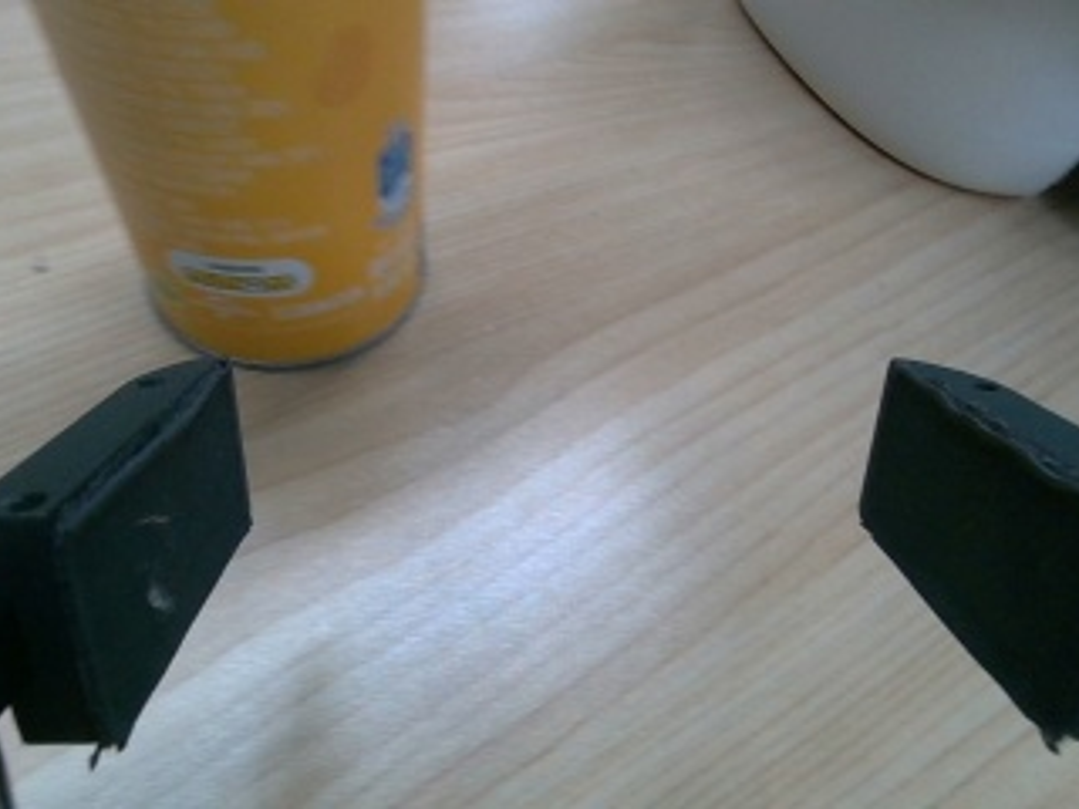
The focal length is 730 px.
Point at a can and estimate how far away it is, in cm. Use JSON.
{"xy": [247, 99], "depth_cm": 11.5}
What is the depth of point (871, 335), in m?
0.195
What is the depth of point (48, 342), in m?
0.168
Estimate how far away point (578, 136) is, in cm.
23.0
